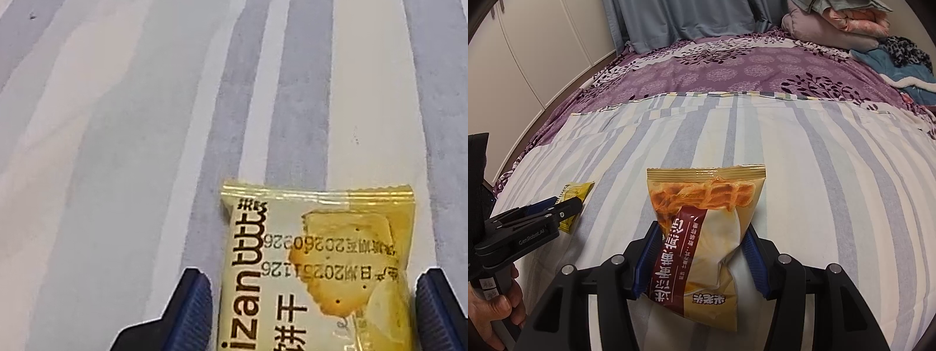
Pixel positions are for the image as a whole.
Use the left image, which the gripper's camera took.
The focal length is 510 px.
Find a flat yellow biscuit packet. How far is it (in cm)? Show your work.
Position in the image: (316, 315)
Endpoints: (217, 316), (408, 316)
Apparent size = 408 - 217 = 191 px
Physical size ~ 4.3 cm
Depth = focal length * physical size / apparent size = 510 * 4.3 / 191 = 11.5 cm
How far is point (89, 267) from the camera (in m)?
0.130
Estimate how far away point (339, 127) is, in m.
0.166
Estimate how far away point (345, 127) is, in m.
0.166
